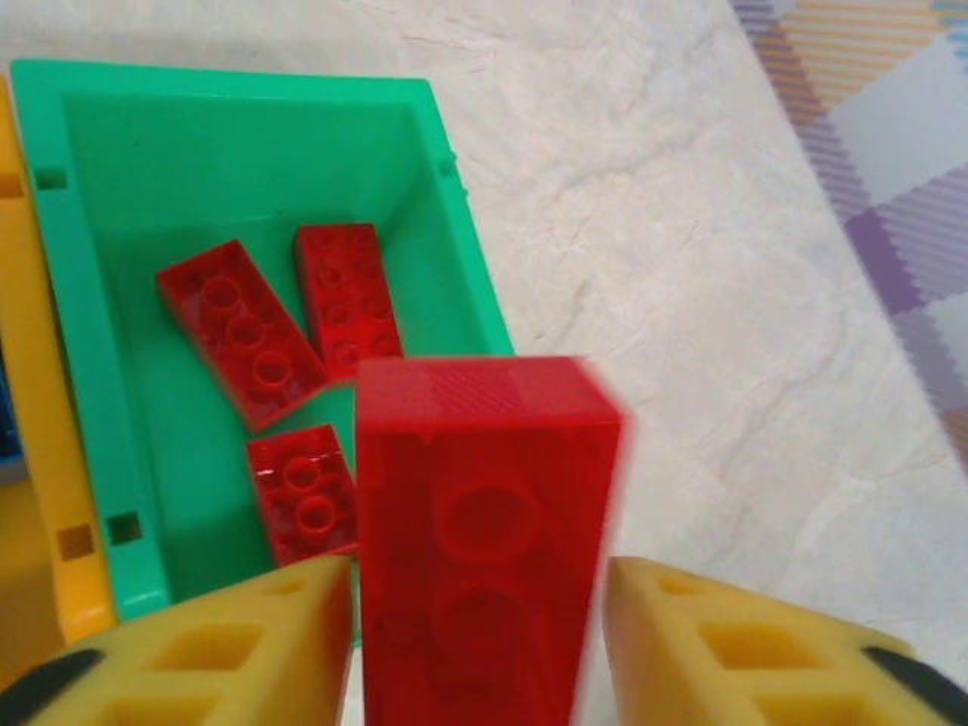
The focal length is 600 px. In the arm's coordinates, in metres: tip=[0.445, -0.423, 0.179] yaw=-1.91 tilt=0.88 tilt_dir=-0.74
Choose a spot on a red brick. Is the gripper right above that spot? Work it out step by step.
Red brick: pixel (484, 484)
Going straight down, the gripper lands at: (480, 589)
Offset right in the picture ≈ -0.008 m
Offset up in the picture ≈ 0.014 m
Picture right, in the arm's axes = (cos(yaw), sin(yaw)) = (cos(-1.91), sin(-1.91)) = (-0.333, -0.943)
Picture up, in the arm's axes = (-sin(yaw), cos(yaw)) = (0.943, -0.333)
Move = offset right × picture right + offset up × picture up = -0.008 × (-0.333, -0.943) + 0.014 × (0.943, -0.333) = (0.016, 0.003) m
Goal = tip + move = (0.445, -0.423) + (0.016, 0.003) = (0.461, -0.420) m
Length of the move = √(0.016² + 0.003²) = 0.016 m
Lined up (within 0.02 m)? 0.016 < 0.02, so yes
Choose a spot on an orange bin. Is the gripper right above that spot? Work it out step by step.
Orange bin: pixel (31, 380)
Going straight down, the gripper lands at: (480, 589)
Offset right in the picture ≈ -0.080 m
Offset up in the picture ≈ 0.045 m
Picture right, in the arm's axes = (cos(yaw), sin(yaw)) = (cos(-1.91), sin(-1.91)) = (-0.333, -0.943)
Picture up, in the arm's axes = (-sin(yaw), cos(yaw)) = (0.943, -0.333)
Move = offset right × picture right + offset up × picture up = -0.080 × (-0.333, -0.943) + 0.045 × (0.943, -0.333) = (0.069, 0.060) m
Goal = tip + move = (0.445, -0.423) + (0.069, 0.060) = (0.514, -0.363) m
Length of the move = √(0.069² + 0.060²) = 0.091 m
Lined up (within 0.02 m)? 0.091 ≥ 0.02, so no
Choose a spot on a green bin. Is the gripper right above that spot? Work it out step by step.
Green bin: pixel (229, 83)
Going straight down, the gripper lands at: (480, 589)
Offset right in the picture ≈ -0.050 m
Offset up in the picture ≈ 0.139 m
Picture right, in the arm's axes = (cos(yaw), sin(yaw)) = (cos(-1.91), sin(-1.91)) = (-0.333, -0.943)
Picture up, in the arm's axes = (-sin(yaw), cos(yaw)) = (0.943, -0.333)
Move = offset right × picture right + offset up × picture up = -0.050 × (-0.333, -0.943) + 0.139 × (0.943, -0.333) = (0.148, 0.001) m
Goal = tip + move = (0.445, -0.423) + (0.148, 0.001) = (0.593, -0.422) m
Length of the move = √(0.148² + 0.001²) = 0.148 m
Lined up (within 0.02 m)? 0.148 ≥ 0.02, so no
